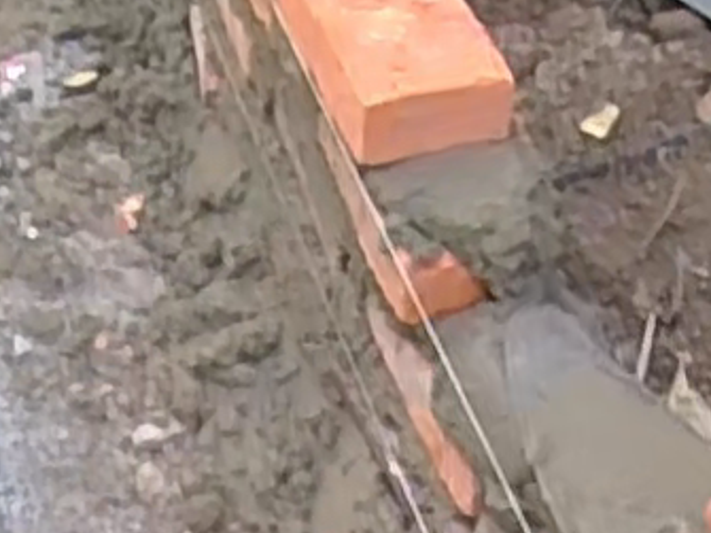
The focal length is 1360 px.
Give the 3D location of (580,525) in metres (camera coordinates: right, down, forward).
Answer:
(0.094, 0.108, 0.558)

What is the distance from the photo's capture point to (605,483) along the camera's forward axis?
58.3 cm

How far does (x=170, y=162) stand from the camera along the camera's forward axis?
37.78 inches

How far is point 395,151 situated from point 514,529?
7.57 inches

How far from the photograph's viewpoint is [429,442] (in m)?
0.702

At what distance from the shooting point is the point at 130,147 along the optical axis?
3.230 feet

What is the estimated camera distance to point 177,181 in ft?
3.123

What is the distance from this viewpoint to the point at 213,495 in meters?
0.800

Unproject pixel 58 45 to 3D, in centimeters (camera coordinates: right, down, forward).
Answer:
(-22.5, -16.6, 105.6)

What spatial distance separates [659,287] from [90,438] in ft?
1.163

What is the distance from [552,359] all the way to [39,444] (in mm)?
342

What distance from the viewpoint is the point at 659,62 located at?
79.3cm

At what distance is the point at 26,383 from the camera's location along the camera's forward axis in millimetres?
859

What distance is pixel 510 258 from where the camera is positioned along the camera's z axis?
25.56 inches

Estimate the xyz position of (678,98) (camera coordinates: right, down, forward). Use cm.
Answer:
(18.1, -9.4, 76.7)
